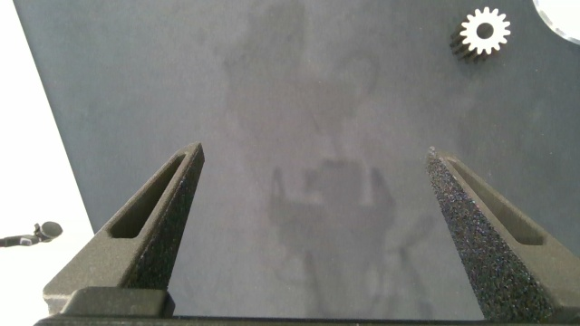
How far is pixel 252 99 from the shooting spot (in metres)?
0.320

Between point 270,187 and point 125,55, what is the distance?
0.225 meters

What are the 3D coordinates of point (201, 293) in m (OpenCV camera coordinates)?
(-0.101, 0.150, 0.335)

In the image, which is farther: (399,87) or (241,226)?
(241,226)

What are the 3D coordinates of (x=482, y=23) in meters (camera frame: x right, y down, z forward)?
(0.176, -0.128, 0.265)

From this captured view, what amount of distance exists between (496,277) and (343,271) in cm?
25.0

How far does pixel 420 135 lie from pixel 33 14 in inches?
18.31

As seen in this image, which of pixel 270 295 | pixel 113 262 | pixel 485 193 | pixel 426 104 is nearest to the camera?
pixel 113 262

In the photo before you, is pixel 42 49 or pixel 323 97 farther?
pixel 42 49

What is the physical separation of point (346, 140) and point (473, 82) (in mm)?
137

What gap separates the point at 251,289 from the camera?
328mm

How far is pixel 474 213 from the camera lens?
0.090m

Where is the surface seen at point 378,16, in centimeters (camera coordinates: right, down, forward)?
(9.1, -15.0, 29.9)

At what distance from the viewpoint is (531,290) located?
68 mm

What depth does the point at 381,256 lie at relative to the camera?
310mm

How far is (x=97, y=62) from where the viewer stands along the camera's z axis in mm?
339

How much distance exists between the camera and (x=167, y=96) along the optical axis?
33.0 cm

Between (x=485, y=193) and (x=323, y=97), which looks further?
(x=323, y=97)

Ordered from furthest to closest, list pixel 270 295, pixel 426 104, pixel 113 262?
pixel 270 295
pixel 426 104
pixel 113 262

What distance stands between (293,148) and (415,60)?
153 mm

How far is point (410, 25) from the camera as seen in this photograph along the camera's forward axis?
295mm

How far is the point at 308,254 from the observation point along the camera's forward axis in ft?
1.047

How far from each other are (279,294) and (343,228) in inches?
4.04
